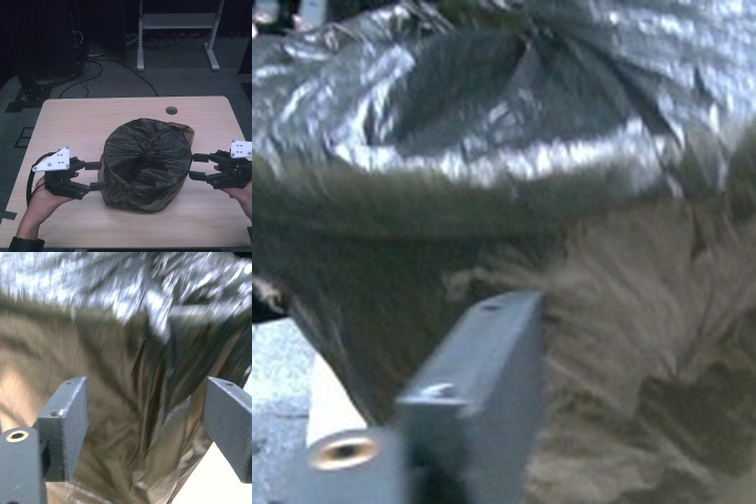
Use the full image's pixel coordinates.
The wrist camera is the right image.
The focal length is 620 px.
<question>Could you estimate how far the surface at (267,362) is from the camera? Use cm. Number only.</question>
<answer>164.2</answer>
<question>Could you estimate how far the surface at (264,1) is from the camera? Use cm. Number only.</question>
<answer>32.5</answer>
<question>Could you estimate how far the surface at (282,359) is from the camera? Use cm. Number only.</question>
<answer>163.8</answer>
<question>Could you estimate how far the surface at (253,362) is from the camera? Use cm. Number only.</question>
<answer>165.3</answer>
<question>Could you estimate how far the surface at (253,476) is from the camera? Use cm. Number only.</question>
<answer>130.7</answer>
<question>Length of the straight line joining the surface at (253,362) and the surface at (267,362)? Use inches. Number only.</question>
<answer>1.5</answer>
